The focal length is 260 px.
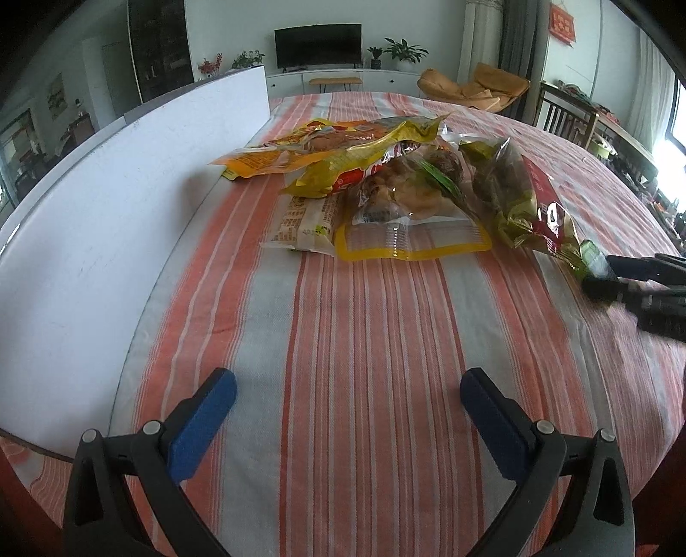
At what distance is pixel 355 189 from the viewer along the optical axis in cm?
16.2

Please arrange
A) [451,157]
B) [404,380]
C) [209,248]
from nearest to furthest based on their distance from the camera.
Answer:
1. [404,380]
2. [209,248]
3. [451,157]

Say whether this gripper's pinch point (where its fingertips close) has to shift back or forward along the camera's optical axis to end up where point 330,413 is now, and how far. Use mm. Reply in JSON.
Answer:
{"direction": "back", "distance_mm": 29}

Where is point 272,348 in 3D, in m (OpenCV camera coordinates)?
(-0.035, 0.025, 0.119)

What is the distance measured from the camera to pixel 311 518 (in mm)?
75

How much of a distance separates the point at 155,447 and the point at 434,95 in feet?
6.702

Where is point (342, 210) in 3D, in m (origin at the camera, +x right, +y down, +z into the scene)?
(-0.002, -0.052, 0.155)

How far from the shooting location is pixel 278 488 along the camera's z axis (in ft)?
0.268

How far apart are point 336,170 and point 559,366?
6.64 inches

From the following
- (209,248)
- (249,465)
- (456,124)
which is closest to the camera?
(249,465)

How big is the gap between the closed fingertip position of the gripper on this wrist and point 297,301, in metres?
0.041

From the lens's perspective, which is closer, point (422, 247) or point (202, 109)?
point (422, 247)

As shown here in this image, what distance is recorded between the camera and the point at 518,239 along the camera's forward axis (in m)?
0.131

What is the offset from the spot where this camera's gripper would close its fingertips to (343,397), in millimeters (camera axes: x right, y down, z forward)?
(-1, 8, -25)

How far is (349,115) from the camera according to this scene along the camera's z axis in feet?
1.118

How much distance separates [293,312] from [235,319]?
0.103ft

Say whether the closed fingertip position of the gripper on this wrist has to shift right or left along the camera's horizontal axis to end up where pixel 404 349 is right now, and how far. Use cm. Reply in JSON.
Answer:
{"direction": "right", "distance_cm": 2.7}

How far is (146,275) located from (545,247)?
25.2cm

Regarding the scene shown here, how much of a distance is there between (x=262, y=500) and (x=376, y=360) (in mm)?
79

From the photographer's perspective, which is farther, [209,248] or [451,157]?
[451,157]

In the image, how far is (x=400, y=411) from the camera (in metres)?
0.102

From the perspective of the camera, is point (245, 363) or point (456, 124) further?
point (456, 124)

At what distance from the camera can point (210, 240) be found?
0.550 feet

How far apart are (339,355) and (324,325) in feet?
0.057

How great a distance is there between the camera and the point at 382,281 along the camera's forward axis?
5.60 inches

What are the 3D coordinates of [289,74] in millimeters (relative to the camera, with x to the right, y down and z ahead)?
(-549, -2124, 1833)

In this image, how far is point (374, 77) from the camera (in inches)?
73.70
